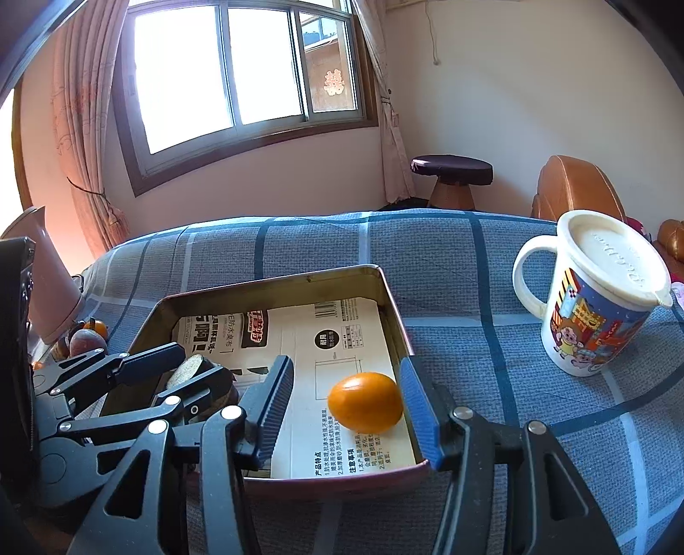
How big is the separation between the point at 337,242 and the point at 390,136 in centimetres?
208.9

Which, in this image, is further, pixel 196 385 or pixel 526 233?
pixel 526 233

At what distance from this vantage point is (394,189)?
2.146 metres

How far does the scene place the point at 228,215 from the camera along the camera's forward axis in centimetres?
122.4

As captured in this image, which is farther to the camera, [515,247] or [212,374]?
[515,247]

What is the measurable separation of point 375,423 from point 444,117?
2381mm

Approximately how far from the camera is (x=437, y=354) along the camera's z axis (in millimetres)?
180

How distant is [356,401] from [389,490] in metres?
0.050

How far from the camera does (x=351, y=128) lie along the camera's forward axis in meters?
1.652

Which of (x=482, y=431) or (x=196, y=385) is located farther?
(x=196, y=385)

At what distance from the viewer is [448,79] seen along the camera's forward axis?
58.21 inches

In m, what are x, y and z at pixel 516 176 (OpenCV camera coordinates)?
(1.397, -0.961, 1.640)

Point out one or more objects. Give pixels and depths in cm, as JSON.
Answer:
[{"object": "small smooth orange oval fruit", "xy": [366, 401], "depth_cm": 12.3}]

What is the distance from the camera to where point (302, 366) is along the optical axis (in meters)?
0.183

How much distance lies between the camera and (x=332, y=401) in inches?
5.11

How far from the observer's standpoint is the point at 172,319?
20.7cm

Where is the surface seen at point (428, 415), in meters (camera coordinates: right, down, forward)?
(0.028, 0.041, 0.078)

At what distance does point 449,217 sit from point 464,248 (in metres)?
0.034
